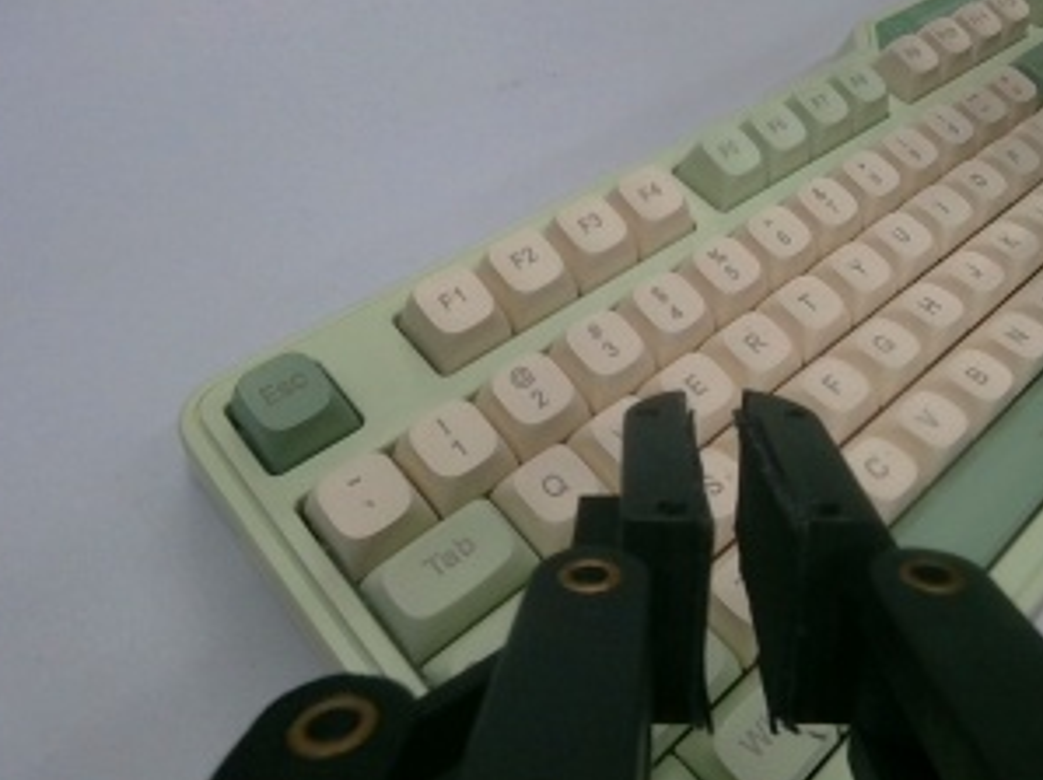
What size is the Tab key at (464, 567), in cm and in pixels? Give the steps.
True size ≈ 2.6 cm
Edges: (388, 625), (514, 530)
Size in the image = √((514 - 388)² + (625 - 530)²) = 158 px
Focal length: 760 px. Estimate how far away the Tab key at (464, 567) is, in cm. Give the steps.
Distance = focal length · true size / size in the image = 760 · 2.6 / 158 = 12.5 cm
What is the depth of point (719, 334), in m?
0.168
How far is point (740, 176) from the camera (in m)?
0.194
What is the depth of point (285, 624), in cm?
15.5
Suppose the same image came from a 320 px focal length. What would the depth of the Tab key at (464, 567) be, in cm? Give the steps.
Distance = focal length · true size / size in the image = 320 · 2.6 / 158 = 5.3 cm
